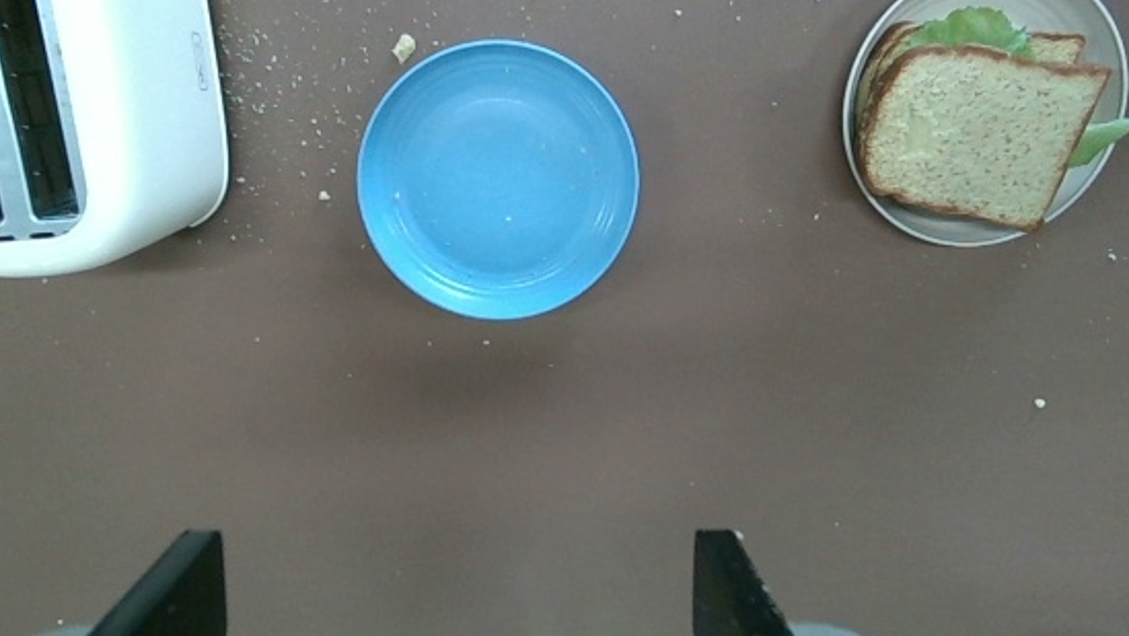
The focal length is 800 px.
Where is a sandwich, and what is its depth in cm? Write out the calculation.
Position in the image: (973, 112)
Edges: (859, 84), (1105, 146)
Apparent size = sqrt((1105 - 859)^2 + (146 - 84)^2) = 254 px
Physical size: about 17.3 cm
Distance = focal length * physical size / apparent size = 800 * 17.3 / 254 = 54.5 cm
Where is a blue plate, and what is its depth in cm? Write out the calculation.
Position in the image: (498, 159)
Edges: (358, 180), (638, 180)
Apparent size = 638 - 358 = 280 px
Physical size: about 19.6 cm
Distance = focal length * physical size / apparent size = 800 * 19.6 / 280 = 56.0 cm
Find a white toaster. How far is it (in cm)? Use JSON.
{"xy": [27, 5], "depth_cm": 41.6}
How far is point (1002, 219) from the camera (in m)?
0.540
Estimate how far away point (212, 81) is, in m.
0.544
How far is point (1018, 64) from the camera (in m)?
0.503
